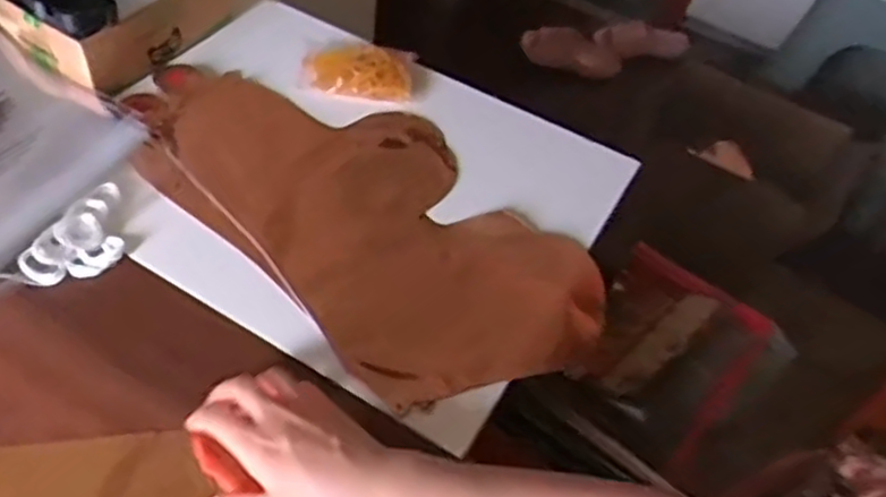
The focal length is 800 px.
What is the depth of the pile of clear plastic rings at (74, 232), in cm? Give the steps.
Endpoints: (25, 283), (121, 192)
Real size: about 10.3 cm
Size in pixels = sqrt((121 - 25)^2 + (283 - 192)^2) = 132 px
Distance from the camera = focal length * real size / size in pixels = 800 * 10.3 / 132 = 62.4 cm
